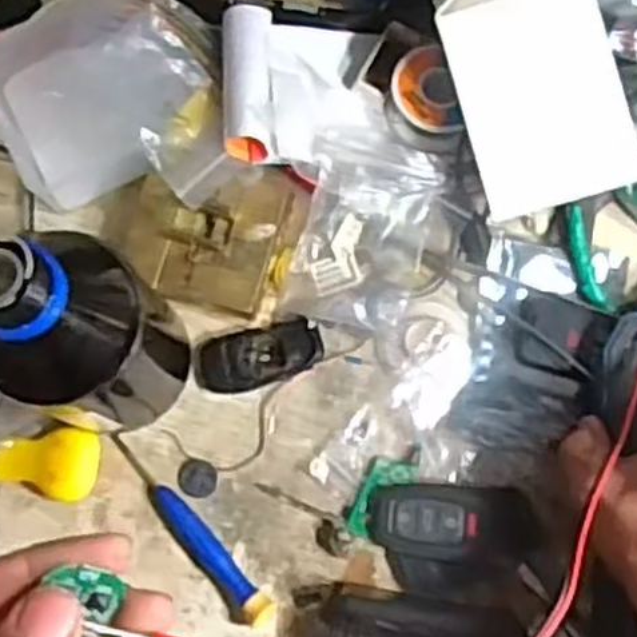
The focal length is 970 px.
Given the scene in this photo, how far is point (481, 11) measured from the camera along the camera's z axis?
19.39 inches

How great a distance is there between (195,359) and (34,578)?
285mm

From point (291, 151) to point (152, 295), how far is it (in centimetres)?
10.9

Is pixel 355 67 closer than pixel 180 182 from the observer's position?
No

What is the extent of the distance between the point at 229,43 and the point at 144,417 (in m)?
0.209

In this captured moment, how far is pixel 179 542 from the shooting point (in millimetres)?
520

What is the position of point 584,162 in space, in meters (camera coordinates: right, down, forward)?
(0.138, -0.081, 0.495)

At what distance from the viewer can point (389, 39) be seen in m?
0.557

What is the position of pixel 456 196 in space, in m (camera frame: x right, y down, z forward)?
(0.078, -0.068, 0.541)

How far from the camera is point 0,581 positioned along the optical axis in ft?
0.839

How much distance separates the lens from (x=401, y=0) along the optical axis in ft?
1.800

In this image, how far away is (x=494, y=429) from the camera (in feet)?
1.705

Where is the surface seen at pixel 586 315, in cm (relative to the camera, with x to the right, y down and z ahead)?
(14.5, -0.1, 52.1)

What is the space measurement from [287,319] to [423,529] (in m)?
0.133

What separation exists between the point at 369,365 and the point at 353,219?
0.081 metres

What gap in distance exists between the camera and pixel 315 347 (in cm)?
53.7

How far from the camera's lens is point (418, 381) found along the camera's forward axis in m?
0.532

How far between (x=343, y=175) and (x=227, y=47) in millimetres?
97

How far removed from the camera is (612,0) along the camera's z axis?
0.519 m
